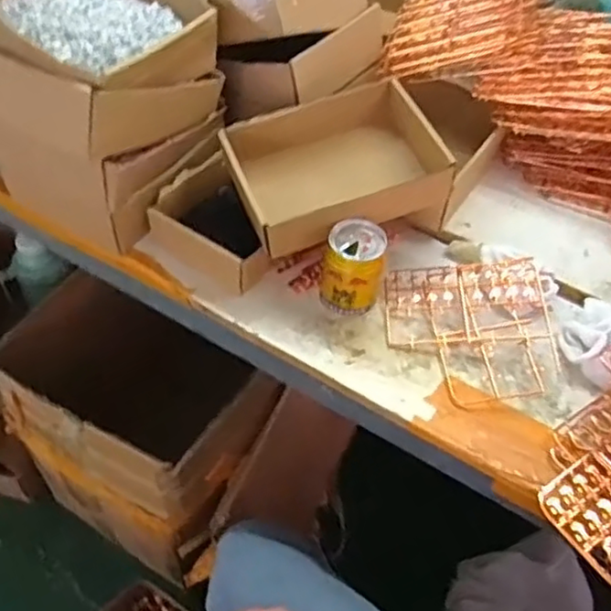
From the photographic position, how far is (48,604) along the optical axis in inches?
44.38

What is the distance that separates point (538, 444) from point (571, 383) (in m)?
0.088

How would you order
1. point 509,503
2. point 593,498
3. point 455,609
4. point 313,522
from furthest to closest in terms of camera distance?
point 313,522 > point 455,609 > point 509,503 > point 593,498

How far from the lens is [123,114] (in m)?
0.619

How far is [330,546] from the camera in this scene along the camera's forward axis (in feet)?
3.910

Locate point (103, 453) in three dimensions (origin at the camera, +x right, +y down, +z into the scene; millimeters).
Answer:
(-269, 197, 861)

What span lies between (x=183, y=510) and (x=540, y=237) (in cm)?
59.1

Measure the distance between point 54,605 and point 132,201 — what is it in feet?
2.662

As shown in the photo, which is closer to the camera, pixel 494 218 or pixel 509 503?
pixel 509 503

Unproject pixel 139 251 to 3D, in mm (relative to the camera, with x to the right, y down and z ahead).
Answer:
(-186, -60, 721)

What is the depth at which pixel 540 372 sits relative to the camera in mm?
648

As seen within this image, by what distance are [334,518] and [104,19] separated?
0.917 metres

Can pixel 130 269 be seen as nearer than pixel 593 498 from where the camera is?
No

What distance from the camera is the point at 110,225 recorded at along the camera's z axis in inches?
27.04

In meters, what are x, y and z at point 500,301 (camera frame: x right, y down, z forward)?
(0.209, -0.004, 0.691)

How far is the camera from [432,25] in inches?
34.21

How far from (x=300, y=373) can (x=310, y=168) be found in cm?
25.0

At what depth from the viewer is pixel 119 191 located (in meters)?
0.665

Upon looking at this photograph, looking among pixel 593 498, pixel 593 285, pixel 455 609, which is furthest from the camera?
pixel 455 609

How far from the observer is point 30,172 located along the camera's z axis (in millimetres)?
696

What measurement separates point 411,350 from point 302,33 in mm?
373

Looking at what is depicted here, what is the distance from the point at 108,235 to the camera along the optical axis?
701 millimetres
